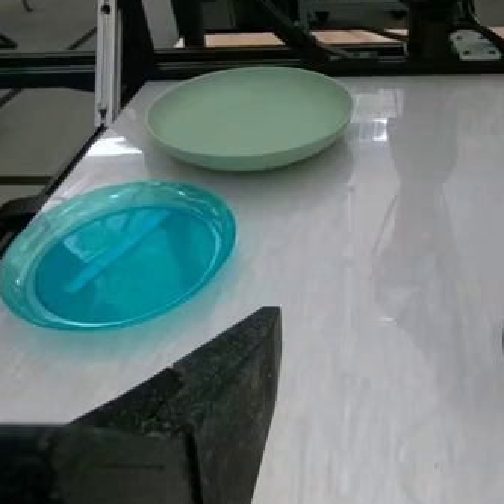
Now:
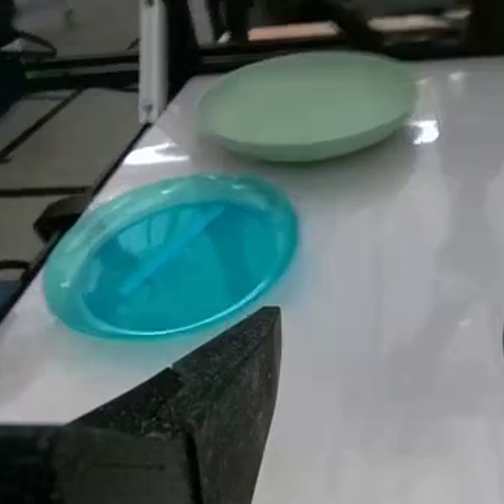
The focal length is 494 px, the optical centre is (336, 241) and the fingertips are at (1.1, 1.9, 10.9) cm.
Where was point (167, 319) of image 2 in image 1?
[112, 313]
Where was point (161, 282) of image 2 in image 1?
[108, 279]
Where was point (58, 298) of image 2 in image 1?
[11, 293]
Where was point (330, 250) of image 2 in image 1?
[265, 253]
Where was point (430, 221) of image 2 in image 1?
[357, 228]
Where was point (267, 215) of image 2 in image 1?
[208, 220]
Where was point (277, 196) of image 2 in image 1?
[219, 202]
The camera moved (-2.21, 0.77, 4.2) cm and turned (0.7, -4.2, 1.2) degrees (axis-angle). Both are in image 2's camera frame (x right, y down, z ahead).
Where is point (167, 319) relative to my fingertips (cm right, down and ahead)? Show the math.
Match in image 1: (112, 313)
Lens distortion: small, but the shift is too small to rely on once the turn is undone
Estimated depth ≈ 27.4 cm
Right of the camera = (x - centre x) × depth / focal length = (167 - 336) × 27.4 / 494 = -9.4 cm
Down from the camera = (y - centre y) × depth / focal length = (319 - 241) × 27.4 / 494 = 4.3 cm
From the fingertips = (right, down, depth) - fingertips = (-9.4, 4.3, 27.4) - (1.1, 1.9, 10.9) = (-10.5, 2.4, 16.5) cm
Would the fingertips close on that exact spot? no
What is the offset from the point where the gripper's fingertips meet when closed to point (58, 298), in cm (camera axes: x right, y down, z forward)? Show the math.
Match in image 1: (11, 293)
Lens distortion: small
With the camera's turn undone = (11, 293) rotated by (-0.7, 4.2, -1.2) degrees = (61, 303)
Disparity in y = 303 - 298 = 5 px, too small to triangulate
Estimated depth ≈ 28.1 cm
Right of the camera ≈ -16.0 cm
Down from the camera ≈ 3.3 cm
From the fingertips = (right, down, depth) - fingertips = (-16.0, 3.3, 28.1) - (1.1, 1.9, 10.9) = (-17.1, 1.4, 17.2) cm
Would the fingertips close on that exact spot? no
